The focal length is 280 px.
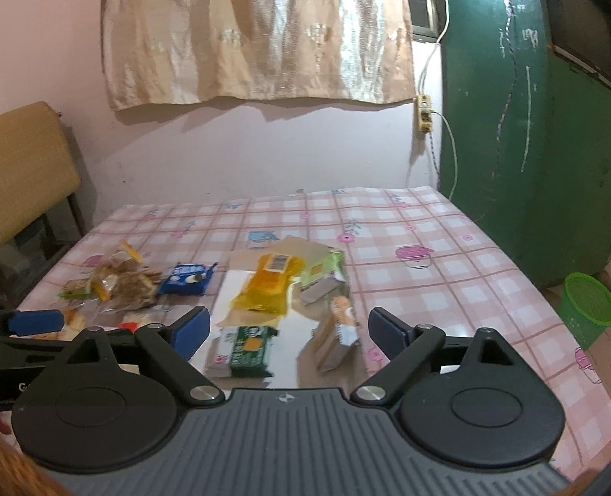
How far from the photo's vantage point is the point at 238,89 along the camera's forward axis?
36.57 inches

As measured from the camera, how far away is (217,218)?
0.585m

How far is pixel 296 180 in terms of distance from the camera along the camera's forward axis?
1145mm

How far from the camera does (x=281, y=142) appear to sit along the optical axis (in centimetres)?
106.5

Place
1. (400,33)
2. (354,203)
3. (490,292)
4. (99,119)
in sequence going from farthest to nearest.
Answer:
(99,119) > (400,33) > (354,203) > (490,292)

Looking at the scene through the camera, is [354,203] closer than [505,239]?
Yes

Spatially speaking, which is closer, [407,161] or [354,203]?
[354,203]

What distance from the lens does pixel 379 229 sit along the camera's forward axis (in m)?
0.503

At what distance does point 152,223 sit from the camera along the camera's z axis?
0.591 m

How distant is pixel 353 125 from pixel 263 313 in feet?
3.047

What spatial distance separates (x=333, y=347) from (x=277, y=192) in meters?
0.981

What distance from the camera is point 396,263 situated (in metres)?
0.412

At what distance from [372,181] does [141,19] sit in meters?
1.165

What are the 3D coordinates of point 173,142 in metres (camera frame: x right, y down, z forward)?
(-0.476, -0.403, 1.039)

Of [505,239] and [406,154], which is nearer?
[505,239]

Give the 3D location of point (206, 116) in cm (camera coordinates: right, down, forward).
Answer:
(-32.7, -48.4, 99.9)

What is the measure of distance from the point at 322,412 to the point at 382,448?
0.015 m

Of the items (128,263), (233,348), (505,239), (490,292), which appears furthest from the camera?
(505,239)

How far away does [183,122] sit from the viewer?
1.002m

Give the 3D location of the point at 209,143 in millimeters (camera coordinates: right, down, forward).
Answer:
(-320, -388, 1054)

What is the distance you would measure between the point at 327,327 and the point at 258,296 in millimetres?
92

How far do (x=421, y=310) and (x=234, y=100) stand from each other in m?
0.977

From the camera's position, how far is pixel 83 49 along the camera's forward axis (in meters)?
0.774
